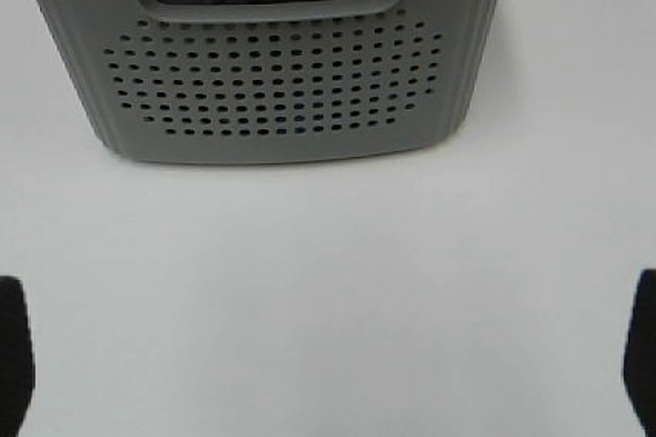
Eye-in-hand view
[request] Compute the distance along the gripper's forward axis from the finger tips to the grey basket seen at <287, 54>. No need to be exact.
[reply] 258 millimeters
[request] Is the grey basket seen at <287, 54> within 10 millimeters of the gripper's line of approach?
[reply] No
